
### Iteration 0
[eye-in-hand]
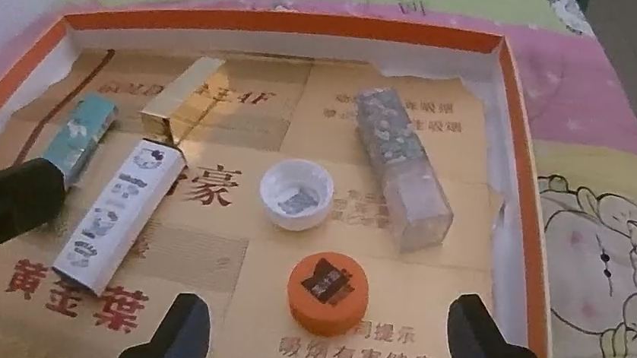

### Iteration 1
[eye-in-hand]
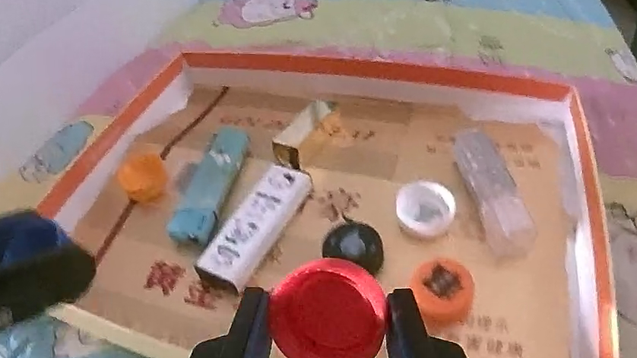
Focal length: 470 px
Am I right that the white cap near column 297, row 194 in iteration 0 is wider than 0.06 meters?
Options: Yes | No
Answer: No
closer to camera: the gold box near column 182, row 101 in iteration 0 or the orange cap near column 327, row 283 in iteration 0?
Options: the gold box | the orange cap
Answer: the orange cap
